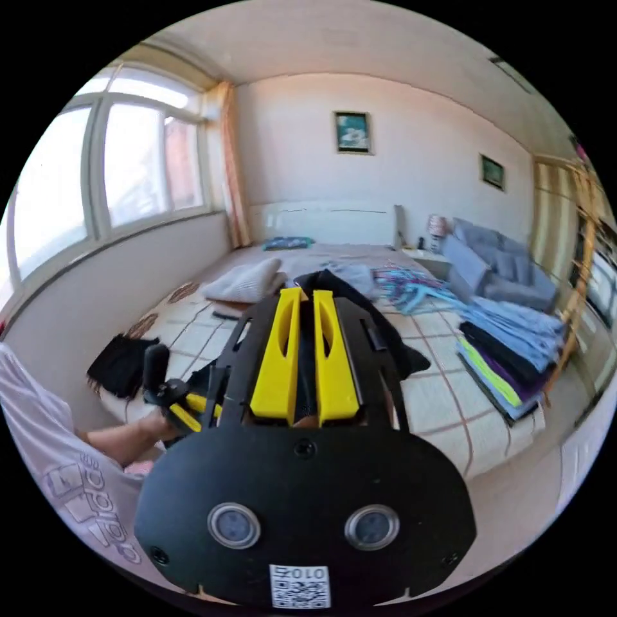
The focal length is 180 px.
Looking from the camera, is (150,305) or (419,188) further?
(419,188)

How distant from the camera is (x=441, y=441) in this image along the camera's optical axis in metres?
0.323

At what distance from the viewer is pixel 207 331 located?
2.423 feet

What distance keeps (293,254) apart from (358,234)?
91.3 centimetres

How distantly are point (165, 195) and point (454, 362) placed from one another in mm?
2272

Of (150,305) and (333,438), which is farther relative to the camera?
(150,305)

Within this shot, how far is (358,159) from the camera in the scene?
5.222 ft

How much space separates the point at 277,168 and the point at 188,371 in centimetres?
231.9

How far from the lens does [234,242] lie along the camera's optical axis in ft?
6.332

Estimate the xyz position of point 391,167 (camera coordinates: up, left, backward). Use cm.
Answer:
(175.6, -98.0, -157.0)

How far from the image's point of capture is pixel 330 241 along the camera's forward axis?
2123 millimetres

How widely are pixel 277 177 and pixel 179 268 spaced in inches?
62.37

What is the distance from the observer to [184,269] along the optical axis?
1.268 meters

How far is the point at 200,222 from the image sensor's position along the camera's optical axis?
4.562ft

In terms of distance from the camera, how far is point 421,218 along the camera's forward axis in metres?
1.820

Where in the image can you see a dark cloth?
(123, 366)

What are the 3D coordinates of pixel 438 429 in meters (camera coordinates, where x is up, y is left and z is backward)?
(-0.304, -0.349, -0.352)

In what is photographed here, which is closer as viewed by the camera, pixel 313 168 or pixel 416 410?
pixel 416 410

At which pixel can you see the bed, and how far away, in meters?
[443, 398], 0.423 meters
